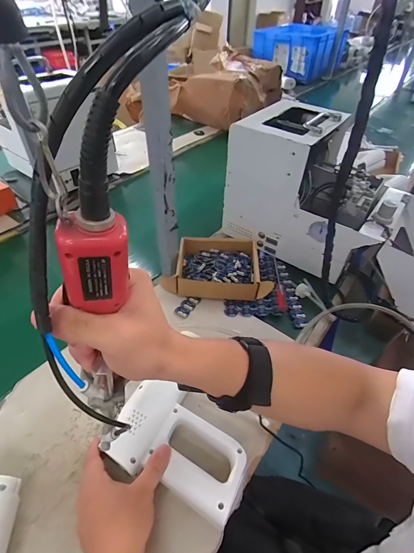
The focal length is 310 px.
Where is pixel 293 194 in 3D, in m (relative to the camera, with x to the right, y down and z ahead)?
(0.173, -0.163, 0.612)

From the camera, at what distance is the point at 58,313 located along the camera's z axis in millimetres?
203

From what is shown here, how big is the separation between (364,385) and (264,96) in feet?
4.353

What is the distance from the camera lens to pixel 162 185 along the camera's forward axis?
522mm

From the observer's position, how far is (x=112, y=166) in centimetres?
100.2

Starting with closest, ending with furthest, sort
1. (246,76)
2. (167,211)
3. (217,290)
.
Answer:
1. (167,211)
2. (217,290)
3. (246,76)

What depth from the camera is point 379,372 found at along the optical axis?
0.329 meters

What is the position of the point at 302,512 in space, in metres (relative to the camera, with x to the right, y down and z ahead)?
(0.153, 0.378, 0.494)

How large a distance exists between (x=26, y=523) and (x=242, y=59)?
5.333ft

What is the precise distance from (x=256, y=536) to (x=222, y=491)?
0.206 metres

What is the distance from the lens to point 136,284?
0.763ft

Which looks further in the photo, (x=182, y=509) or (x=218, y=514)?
(x=182, y=509)

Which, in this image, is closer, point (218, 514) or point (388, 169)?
point (218, 514)

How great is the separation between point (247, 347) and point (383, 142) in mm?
1614

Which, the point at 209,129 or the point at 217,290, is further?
the point at 209,129

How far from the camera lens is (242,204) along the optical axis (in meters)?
0.691

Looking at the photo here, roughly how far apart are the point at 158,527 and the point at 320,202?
630 mm

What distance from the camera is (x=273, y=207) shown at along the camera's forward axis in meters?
0.649

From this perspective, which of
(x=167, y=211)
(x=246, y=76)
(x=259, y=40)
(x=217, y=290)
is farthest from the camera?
(x=259, y=40)

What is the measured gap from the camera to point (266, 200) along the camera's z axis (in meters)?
0.648

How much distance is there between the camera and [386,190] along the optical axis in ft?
2.310

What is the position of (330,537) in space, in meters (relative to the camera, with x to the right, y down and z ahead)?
(0.183, 0.385, 0.455)

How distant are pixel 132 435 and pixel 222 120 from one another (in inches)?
50.78
